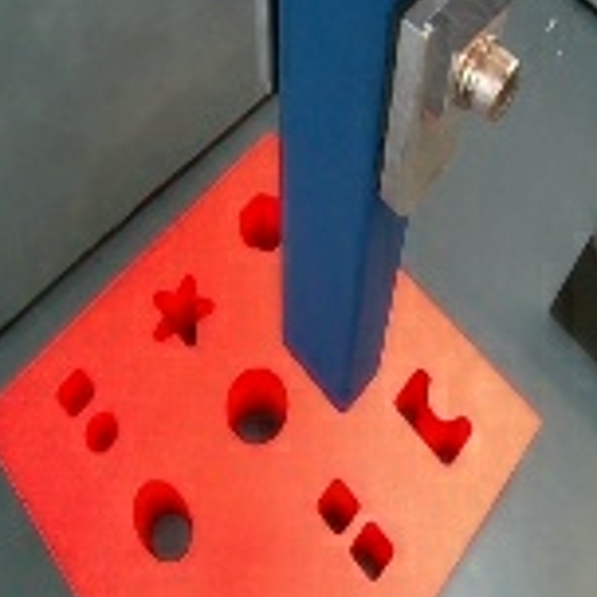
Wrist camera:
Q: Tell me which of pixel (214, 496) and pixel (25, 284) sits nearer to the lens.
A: Pixel (214, 496)
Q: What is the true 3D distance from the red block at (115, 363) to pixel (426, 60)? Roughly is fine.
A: 29cm
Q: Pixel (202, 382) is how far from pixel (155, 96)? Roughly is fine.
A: 18cm
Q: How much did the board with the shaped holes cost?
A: I can't tell from the photo what the board cost.
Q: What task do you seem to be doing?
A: Possibly fitting a piece into a hole
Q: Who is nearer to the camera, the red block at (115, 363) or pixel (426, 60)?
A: Pixel (426, 60)
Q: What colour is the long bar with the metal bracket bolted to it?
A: Blue
